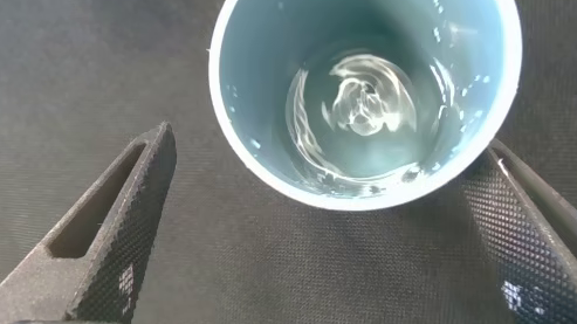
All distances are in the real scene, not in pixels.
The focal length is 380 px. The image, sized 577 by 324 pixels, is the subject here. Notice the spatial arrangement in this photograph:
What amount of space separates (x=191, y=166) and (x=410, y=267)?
122mm

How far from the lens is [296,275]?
190mm

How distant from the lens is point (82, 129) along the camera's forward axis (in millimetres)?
224

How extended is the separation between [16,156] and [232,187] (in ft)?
0.476

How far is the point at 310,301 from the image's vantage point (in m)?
0.188

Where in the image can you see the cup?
(366, 74)

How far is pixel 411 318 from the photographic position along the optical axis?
0.176 meters

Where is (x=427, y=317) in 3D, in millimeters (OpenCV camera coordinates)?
(64, 72, 175)

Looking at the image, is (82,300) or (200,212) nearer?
(82,300)

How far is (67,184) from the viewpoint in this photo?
22.5 cm

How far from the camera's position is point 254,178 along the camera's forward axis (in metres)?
0.197

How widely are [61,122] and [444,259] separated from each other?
226 mm

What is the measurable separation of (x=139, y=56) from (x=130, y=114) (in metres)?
0.034

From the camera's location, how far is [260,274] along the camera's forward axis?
0.637 ft

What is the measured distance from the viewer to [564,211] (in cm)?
9.5

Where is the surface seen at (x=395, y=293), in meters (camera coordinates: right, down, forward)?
(0.050, 0.062, 0.179)

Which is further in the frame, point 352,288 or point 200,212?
point 200,212

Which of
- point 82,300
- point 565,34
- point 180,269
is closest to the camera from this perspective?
point 82,300
